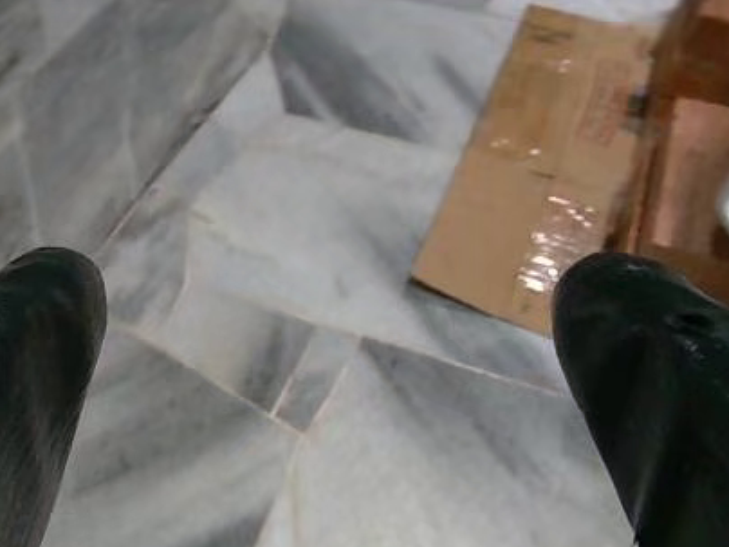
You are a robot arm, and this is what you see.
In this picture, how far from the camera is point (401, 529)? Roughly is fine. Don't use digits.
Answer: seven hundred sixty-four millimetres
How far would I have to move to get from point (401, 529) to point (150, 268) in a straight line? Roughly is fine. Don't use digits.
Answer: four hundred forty-three millimetres
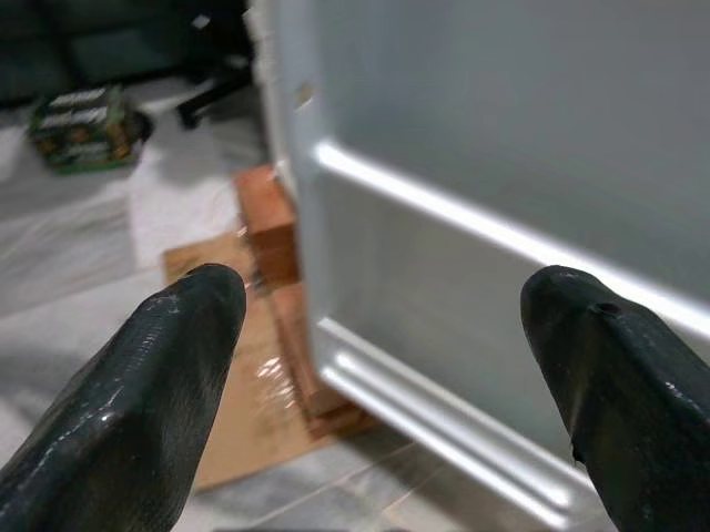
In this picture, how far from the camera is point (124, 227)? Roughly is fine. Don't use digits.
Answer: one thousand one hundred seventy-six millimetres
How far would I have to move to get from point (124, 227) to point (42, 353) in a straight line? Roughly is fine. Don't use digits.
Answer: three hundred seventy-five millimetres
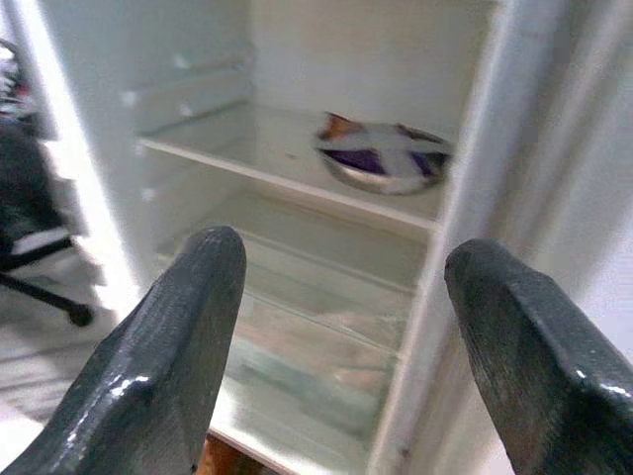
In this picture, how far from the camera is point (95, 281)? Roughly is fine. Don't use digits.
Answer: five hundred thirty millimetres
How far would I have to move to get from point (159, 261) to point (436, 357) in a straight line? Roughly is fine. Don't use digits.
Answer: four hundred sixty-five millimetres
